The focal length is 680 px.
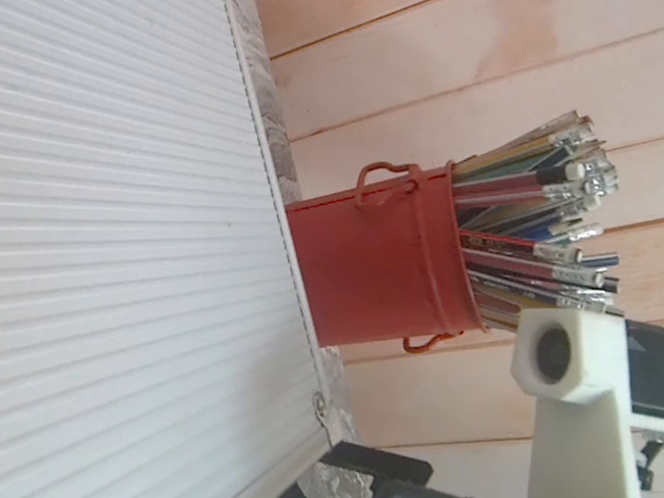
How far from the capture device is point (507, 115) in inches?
21.55

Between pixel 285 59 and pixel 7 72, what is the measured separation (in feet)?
1.46

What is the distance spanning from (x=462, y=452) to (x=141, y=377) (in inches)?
19.04

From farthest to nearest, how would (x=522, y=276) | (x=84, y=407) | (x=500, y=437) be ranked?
(x=500, y=437) → (x=522, y=276) → (x=84, y=407)

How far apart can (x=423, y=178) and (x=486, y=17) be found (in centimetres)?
18.2

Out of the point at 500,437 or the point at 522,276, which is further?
the point at 500,437

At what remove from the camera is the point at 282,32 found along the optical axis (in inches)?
22.16

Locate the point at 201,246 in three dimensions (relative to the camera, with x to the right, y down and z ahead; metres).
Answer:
(-0.041, 0.000, 0.206)

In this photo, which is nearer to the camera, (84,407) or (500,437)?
(84,407)

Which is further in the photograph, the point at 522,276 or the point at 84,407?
the point at 522,276

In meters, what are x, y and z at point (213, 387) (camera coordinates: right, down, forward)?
(-0.035, 0.037, 0.196)

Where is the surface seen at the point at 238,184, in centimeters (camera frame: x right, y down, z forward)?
(-3.5, -2.2, 24.4)

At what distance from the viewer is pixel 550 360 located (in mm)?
283

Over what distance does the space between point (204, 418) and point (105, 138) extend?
7.6cm

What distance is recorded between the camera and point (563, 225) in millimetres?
377

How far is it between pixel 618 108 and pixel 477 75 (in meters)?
0.09

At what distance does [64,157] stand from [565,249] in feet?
0.92

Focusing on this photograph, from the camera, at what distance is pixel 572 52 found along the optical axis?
530 mm

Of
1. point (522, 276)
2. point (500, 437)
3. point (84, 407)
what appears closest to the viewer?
point (84, 407)

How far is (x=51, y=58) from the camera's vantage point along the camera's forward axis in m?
0.15

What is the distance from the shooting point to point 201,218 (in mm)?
210

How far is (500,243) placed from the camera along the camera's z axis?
0.39 metres

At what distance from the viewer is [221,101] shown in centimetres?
24.8
